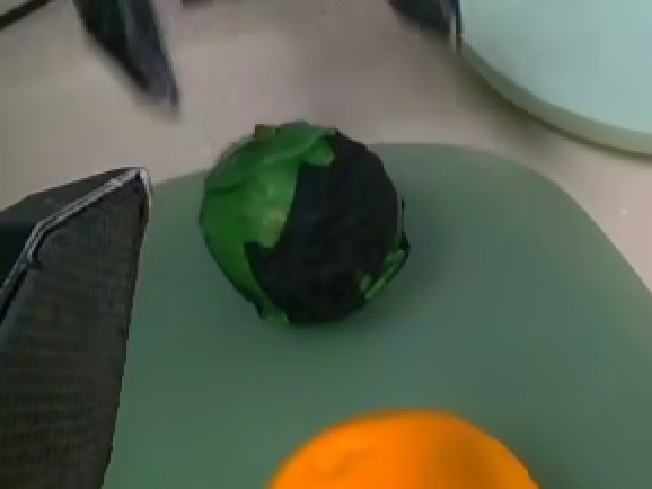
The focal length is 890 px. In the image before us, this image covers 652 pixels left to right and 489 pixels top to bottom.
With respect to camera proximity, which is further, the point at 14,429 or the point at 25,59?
the point at 25,59

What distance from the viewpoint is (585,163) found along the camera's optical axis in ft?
1.13

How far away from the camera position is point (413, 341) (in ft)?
0.92

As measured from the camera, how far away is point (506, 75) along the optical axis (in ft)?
1.18

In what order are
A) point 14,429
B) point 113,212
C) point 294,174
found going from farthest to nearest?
1. point 294,174
2. point 113,212
3. point 14,429

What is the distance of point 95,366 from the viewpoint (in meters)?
0.09

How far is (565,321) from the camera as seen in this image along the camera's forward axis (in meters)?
0.29

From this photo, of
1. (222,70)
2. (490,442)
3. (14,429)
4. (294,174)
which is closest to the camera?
(14,429)

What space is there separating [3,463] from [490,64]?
32.7cm

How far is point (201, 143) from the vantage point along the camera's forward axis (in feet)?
1.13

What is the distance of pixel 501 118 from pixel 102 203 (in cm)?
29.4

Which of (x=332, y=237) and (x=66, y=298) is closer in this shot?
(x=66, y=298)

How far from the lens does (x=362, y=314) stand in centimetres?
28.9

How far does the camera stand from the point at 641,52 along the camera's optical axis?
39.4 cm

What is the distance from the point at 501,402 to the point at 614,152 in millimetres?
133

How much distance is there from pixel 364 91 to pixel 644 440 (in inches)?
7.19

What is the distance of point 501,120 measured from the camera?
36.1 cm

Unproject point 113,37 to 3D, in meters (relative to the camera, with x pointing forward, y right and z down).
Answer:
(0.249, -0.060, -0.059)

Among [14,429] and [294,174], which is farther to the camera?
[294,174]

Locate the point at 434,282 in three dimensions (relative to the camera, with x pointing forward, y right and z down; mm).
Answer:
(298, 36, 12)

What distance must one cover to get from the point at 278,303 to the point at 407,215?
74 millimetres

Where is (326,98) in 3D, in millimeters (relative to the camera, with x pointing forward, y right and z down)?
(367, 0, -61)

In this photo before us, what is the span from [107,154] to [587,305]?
184 millimetres
